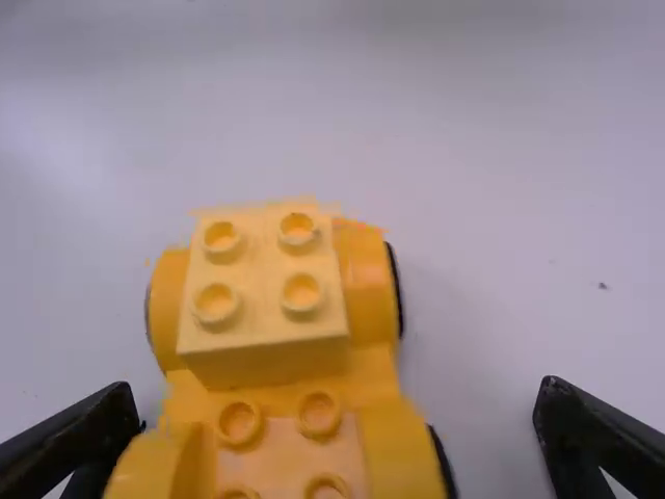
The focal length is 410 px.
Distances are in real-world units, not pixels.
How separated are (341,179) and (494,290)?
69 mm

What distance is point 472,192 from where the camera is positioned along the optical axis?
14.5 cm

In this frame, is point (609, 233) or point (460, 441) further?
point (609, 233)

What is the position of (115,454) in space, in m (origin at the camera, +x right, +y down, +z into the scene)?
(-0.047, 0.043, 0.087)

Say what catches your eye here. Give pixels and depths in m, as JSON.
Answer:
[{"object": "pale yellow brick", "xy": [272, 279], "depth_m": 0.081}, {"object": "car", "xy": [364, 359], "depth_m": 0.087}]

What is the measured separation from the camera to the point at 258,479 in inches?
2.88

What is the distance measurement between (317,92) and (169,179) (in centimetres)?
8.2

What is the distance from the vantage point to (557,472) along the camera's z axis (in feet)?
0.281

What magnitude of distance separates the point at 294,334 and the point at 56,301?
96 mm

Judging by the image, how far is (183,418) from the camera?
81 mm

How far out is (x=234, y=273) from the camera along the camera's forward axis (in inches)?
3.22

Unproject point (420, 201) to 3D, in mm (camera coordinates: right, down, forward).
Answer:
(31, -19, 145)

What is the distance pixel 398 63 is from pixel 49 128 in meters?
0.173

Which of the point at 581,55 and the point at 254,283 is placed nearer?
the point at 254,283

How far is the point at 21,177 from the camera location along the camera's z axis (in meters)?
0.170

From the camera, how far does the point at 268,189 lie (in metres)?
0.154

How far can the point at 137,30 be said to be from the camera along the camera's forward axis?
0.257 metres

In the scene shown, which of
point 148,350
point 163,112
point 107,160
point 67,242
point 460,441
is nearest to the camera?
point 460,441
